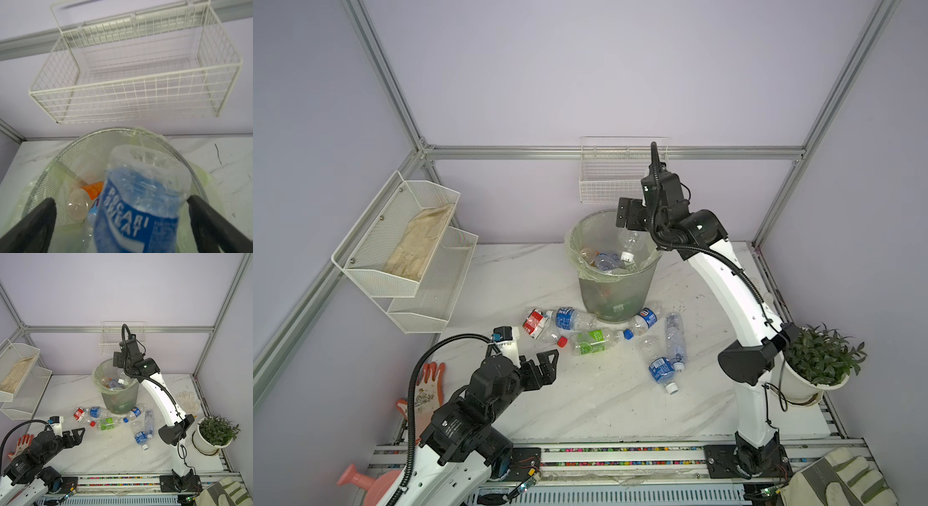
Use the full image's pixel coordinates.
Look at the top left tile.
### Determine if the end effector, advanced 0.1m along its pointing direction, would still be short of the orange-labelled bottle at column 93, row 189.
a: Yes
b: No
a

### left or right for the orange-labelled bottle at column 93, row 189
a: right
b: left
b

